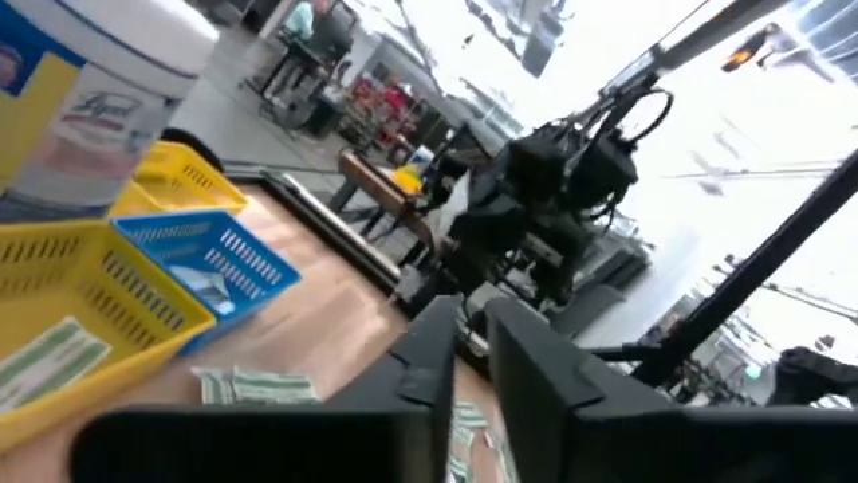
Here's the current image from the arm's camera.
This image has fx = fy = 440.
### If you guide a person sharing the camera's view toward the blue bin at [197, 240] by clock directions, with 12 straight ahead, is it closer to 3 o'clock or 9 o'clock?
9 o'clock

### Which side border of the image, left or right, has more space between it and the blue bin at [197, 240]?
right

